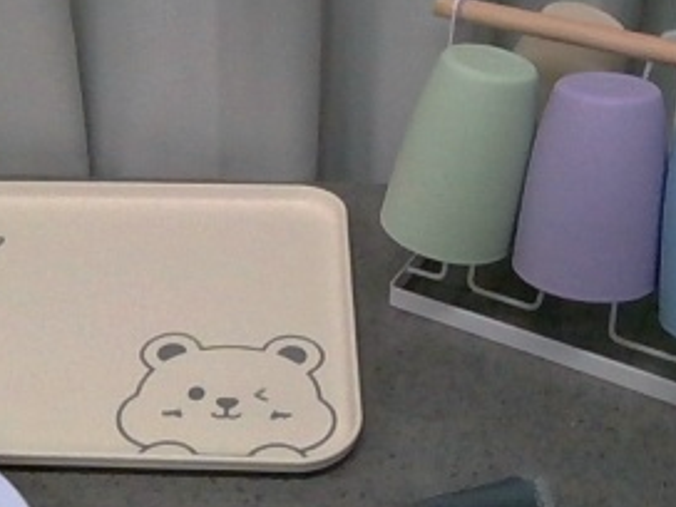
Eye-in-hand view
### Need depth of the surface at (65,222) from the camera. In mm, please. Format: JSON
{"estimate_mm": 687}

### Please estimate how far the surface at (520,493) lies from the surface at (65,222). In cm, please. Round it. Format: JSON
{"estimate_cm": 37}

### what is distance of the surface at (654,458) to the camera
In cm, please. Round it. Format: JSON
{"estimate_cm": 52}

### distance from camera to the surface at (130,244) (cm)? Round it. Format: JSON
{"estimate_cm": 67}

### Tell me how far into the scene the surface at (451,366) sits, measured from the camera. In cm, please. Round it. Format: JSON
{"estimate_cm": 58}

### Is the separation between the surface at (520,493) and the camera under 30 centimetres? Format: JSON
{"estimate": false}

